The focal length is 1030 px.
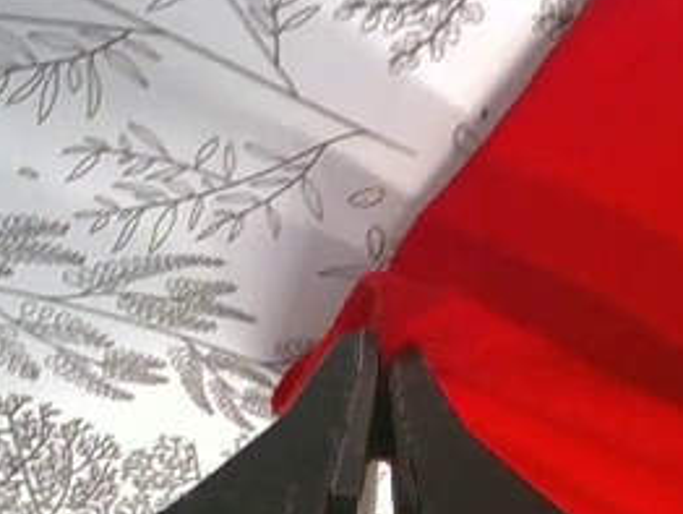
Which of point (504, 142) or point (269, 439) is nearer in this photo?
point (269, 439)

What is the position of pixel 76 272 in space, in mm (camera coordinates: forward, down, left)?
(187, 3, 48)

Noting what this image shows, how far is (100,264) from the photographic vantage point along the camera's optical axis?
187 millimetres

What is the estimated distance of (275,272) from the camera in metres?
0.192

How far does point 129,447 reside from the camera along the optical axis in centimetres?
20.8

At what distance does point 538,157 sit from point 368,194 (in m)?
0.031

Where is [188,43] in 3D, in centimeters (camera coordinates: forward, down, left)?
(16.9, -3.5, 2.5)

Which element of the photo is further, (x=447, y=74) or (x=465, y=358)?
(x=465, y=358)

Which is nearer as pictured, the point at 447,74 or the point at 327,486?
the point at 327,486

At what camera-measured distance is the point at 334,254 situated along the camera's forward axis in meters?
0.191

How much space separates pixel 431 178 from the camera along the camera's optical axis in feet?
0.610

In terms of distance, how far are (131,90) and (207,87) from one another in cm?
1.2

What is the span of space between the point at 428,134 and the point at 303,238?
30 millimetres

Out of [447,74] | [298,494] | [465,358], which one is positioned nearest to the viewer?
[298,494]

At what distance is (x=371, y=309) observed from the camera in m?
0.192

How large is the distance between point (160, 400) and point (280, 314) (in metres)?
0.030

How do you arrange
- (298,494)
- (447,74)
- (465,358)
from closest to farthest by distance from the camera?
1. (298,494)
2. (447,74)
3. (465,358)

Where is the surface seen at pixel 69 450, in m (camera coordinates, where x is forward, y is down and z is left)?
(0.207, 0.038, 0.054)

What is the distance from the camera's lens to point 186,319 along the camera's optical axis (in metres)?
0.195

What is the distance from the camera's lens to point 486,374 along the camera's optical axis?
0.199m

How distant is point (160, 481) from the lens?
21.4cm

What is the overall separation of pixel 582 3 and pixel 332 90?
4.5 cm
